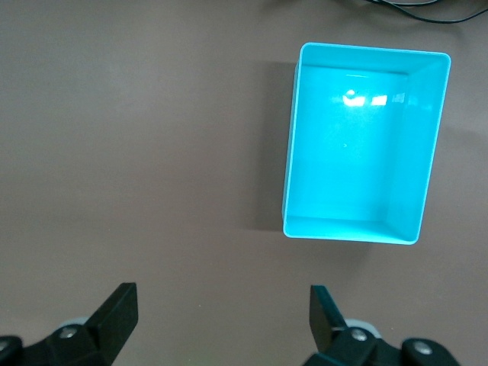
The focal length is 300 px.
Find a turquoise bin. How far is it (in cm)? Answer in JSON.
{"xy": [367, 103], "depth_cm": 57.1}
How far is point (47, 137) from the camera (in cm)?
58.1
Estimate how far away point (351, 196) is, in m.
0.604
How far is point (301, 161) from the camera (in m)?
0.591
